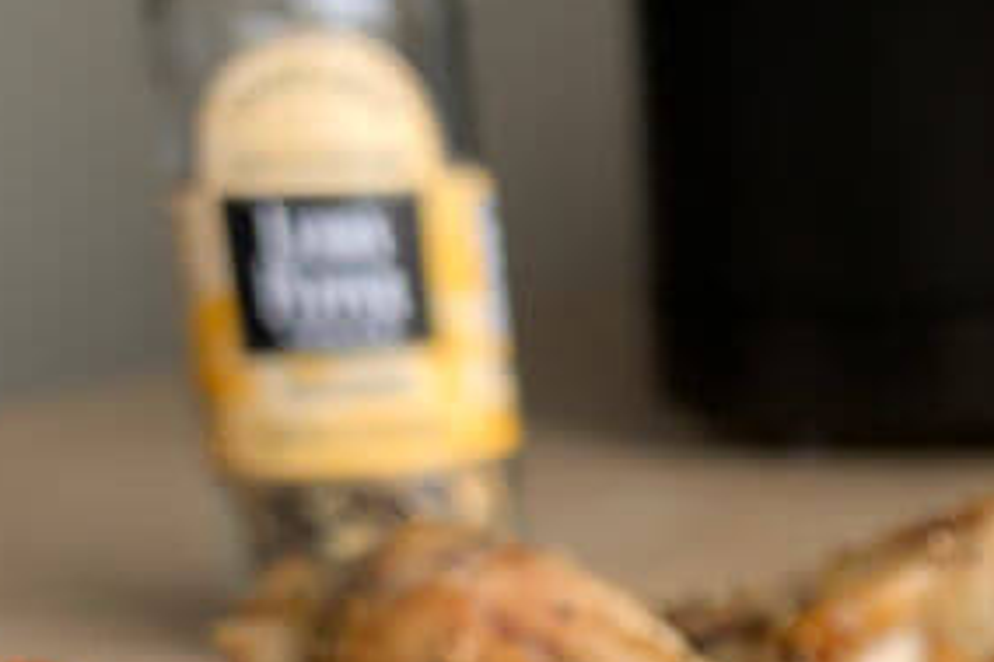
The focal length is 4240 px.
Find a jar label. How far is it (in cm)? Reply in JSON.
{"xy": [341, 271], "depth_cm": 53.5}
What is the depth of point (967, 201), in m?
0.640
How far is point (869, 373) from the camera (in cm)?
66.6
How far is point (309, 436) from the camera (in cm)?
54.1
